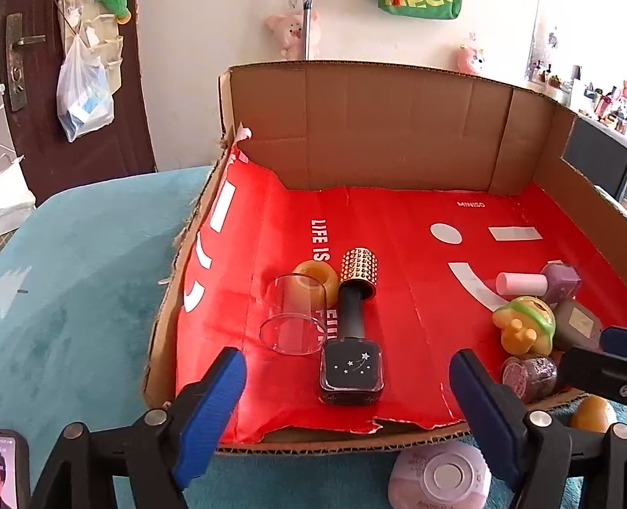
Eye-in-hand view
> Is the surface at (119, 366) nearer the camera than the surface at (574, 82), or is it the reverse? Reply in plain English.
The closer one is the surface at (119, 366).
> From the camera, how far is the surface at (445, 426) (centimetres)? Reply in plain English.
Around 12.4 cm.
> does the surface at (291, 500) exceed 30 cm in distance from the camera
(yes/no)
no
